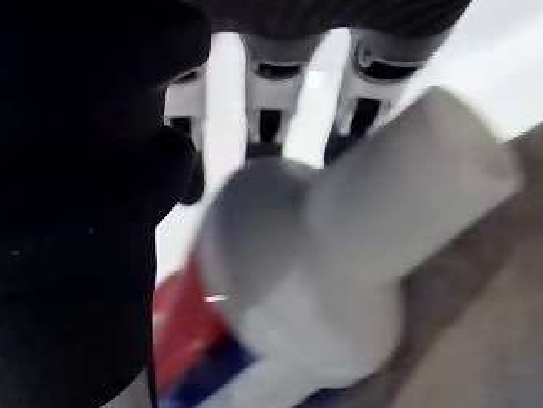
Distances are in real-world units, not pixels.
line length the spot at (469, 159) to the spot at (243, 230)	0.05 m
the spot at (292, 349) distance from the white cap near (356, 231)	0.03 m
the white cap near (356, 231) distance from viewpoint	0.11 m
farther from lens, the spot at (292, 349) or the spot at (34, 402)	the spot at (292, 349)
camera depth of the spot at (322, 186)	0.11 m
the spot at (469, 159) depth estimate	0.10 m
